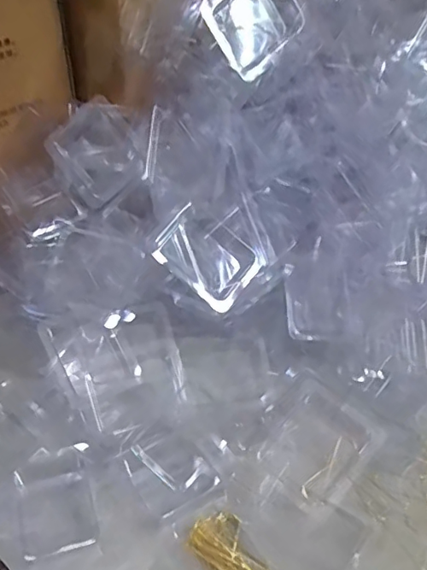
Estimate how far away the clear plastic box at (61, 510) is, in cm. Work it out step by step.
Edges: (43, 449), (60, 553)
Real size ~ 8.2 cm
Size in the image = sqrt((60 - 43)**2 + (553 - 449)**2) = 105 px
Focal length ~ 520 px
Depth = focal length * real size / size in the image = 520 * 8.2 / 105 = 40.6 cm
